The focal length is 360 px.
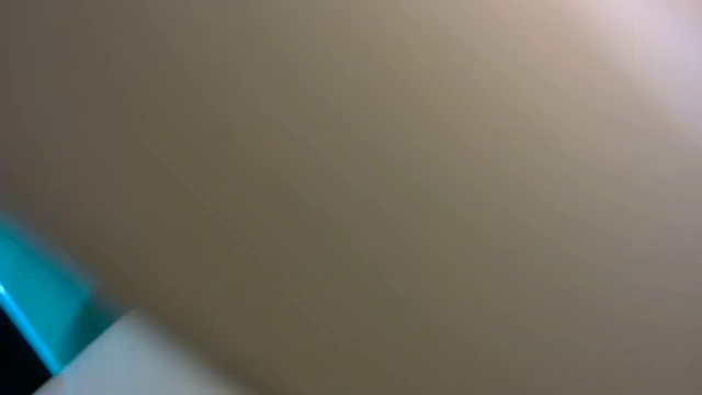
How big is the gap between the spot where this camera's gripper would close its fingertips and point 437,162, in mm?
49

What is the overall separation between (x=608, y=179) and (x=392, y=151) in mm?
55

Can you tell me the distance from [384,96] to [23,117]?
0.099m

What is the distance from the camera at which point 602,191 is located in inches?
3.55

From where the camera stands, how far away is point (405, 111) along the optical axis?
86 millimetres

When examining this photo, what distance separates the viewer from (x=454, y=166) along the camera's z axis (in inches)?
3.58

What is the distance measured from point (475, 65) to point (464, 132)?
0.016 meters

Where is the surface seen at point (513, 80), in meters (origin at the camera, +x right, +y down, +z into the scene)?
(0.037, -0.027, 0.081)

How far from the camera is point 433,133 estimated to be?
0.088m

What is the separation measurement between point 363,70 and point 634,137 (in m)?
0.067

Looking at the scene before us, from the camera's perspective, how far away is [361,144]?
0.090m

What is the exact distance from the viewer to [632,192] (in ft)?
0.295

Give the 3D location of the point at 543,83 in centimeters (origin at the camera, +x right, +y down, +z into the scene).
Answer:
(4.4, -2.6, 8.0)

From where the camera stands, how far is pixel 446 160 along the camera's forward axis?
0.091 metres

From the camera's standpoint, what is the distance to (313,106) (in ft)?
0.285

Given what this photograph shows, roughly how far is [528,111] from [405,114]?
0.094ft

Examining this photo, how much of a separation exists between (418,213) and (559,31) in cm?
5.2

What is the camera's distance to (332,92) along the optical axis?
0.278ft

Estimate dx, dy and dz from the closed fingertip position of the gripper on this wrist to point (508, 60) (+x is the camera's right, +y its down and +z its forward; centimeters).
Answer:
(3.6, -6.4, -1.7)

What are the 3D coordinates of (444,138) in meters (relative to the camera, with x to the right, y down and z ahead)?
(0.023, -0.015, 0.088)
